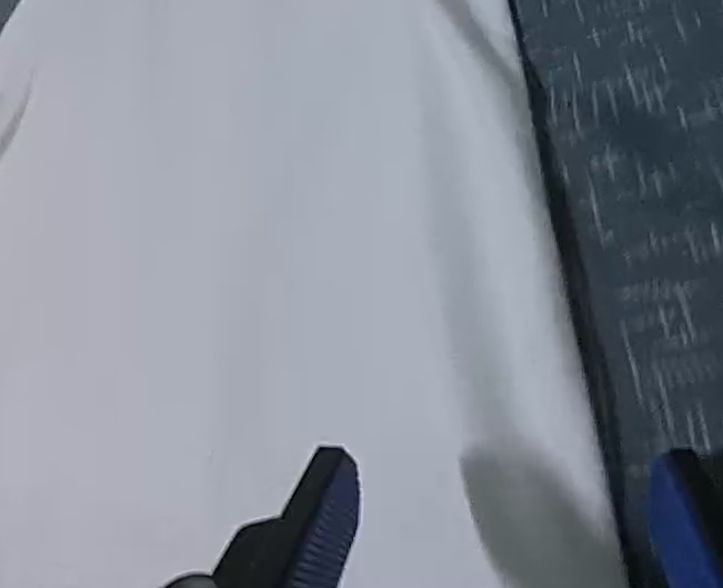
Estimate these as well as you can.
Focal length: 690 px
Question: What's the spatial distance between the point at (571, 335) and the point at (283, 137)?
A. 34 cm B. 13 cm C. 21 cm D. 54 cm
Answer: B.

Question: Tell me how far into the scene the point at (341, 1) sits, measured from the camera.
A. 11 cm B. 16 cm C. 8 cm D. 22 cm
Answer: D.

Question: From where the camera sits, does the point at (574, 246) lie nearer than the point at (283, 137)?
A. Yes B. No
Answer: A.

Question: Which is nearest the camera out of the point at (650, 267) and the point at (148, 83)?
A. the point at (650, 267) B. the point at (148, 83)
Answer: A.

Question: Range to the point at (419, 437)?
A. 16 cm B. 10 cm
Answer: A.

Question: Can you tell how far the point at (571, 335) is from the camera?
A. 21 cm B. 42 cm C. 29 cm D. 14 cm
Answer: D.

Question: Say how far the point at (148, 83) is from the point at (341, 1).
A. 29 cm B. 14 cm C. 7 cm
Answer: B.

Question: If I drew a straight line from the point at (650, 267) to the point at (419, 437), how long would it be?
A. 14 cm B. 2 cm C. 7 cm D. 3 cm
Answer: C.

